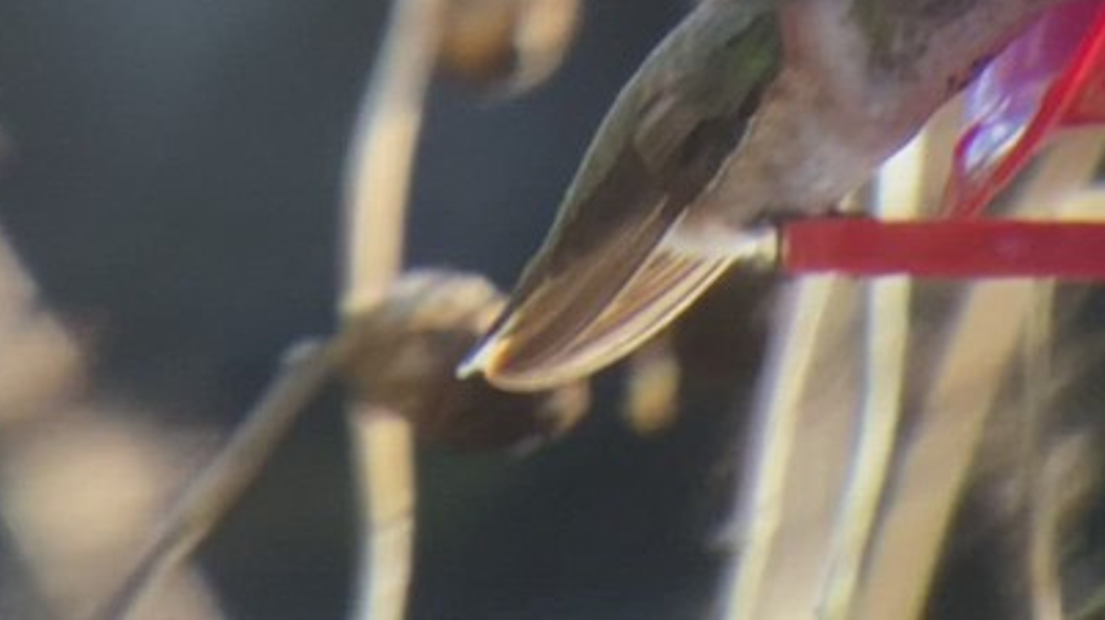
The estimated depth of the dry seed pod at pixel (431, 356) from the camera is 47.6cm.
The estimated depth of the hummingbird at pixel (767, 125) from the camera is 39.6cm.
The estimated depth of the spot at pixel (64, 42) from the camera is 45.8cm.
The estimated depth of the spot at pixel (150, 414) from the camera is 46.3cm.
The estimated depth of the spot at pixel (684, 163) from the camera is 39.4cm.
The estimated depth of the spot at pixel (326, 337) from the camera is 47.1cm.
